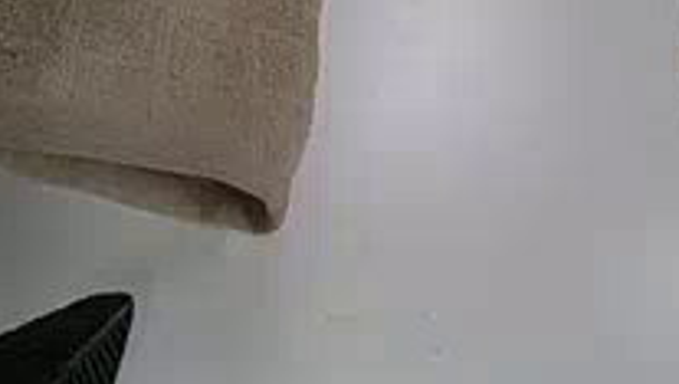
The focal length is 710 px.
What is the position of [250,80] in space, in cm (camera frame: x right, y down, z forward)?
(-3.1, -4.1, 25.9)

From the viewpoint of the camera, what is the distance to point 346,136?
0.974 feet

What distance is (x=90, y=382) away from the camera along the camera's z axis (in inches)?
6.51

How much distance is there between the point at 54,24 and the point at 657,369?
362mm

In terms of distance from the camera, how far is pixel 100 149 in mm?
217

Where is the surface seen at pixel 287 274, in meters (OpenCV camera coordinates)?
(-0.018, 0.029, 0.266)

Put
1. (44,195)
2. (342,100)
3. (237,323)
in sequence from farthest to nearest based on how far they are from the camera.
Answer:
(342,100) → (237,323) → (44,195)

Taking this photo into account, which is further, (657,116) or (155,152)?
(657,116)

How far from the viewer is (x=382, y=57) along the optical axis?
320 mm

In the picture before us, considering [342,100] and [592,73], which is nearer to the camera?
[342,100]

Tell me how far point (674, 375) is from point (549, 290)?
123mm

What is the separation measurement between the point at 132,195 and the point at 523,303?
197mm

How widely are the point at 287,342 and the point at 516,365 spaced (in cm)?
12.7

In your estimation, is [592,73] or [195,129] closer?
[195,129]

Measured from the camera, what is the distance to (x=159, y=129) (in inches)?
9.23

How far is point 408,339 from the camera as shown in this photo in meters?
0.295

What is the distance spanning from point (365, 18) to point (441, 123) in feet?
0.201

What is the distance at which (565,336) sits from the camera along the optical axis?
0.360 meters

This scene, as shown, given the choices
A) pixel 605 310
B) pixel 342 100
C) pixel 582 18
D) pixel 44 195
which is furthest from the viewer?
pixel 582 18

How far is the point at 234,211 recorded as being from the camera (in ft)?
0.839

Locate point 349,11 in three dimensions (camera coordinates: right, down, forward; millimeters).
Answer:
(5, -81, 313)

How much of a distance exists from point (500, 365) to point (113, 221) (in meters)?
0.185

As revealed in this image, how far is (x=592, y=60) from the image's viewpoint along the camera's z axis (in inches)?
17.24
